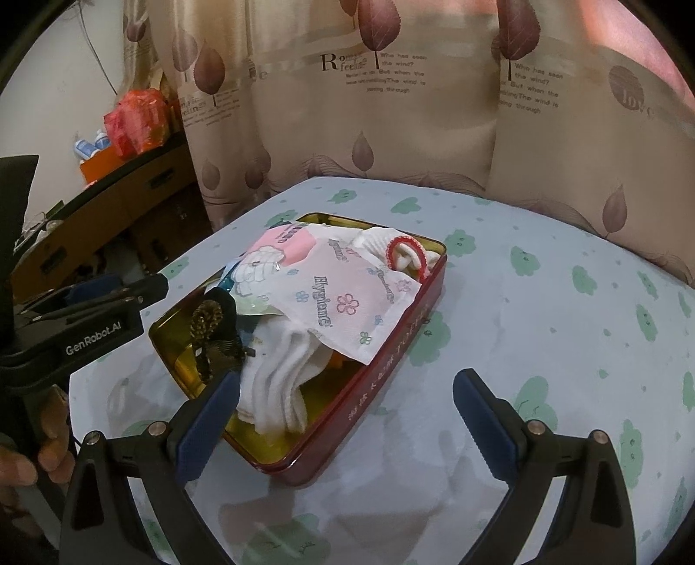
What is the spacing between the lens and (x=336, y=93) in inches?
16.65

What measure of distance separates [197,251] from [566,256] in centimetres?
55.9

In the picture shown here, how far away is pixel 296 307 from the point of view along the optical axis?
0.507 ft

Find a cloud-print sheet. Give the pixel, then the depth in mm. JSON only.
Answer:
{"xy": [543, 348], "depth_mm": 191}

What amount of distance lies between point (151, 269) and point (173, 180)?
36.8 cm

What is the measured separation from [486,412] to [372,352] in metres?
0.08

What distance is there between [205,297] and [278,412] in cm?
9.3

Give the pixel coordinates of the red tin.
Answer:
[382,383]

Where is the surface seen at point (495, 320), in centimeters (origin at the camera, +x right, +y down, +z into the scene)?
(14.1, 2.3, 22.4)

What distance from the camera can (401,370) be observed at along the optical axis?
19.8 centimetres

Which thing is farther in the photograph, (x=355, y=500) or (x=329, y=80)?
(x=329, y=80)

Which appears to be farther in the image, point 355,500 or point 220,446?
point 220,446

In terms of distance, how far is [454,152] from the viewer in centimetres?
39.4

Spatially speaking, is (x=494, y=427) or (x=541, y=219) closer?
(x=494, y=427)

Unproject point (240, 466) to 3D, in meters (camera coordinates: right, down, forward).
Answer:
(-0.073, 0.119, 0.148)

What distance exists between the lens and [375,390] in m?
0.18

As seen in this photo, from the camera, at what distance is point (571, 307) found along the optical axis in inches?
8.65

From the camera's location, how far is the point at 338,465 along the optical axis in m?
0.15

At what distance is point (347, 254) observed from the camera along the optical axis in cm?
19.1
